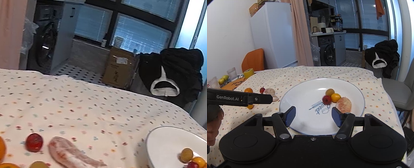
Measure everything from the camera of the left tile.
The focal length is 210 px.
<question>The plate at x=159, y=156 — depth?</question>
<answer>Approx. 33.1 centimetres</answer>
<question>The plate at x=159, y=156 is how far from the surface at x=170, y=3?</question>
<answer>Approx. 266.6 centimetres</answer>
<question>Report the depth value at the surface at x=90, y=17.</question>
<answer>Approx. 282.4 centimetres</answer>
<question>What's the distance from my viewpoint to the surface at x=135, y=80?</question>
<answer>Approx. 137.5 centimetres</answer>
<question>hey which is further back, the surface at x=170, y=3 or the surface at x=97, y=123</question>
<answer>The surface at x=170, y=3</answer>
